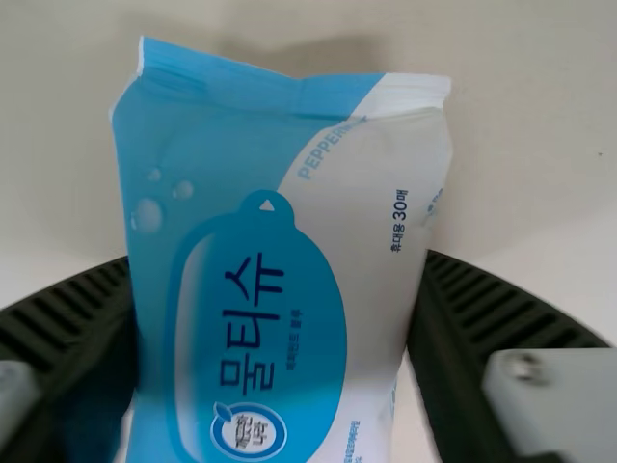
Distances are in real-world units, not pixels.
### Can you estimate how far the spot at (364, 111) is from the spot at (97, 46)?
9.2 cm

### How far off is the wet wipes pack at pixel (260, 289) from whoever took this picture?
8.8 cm

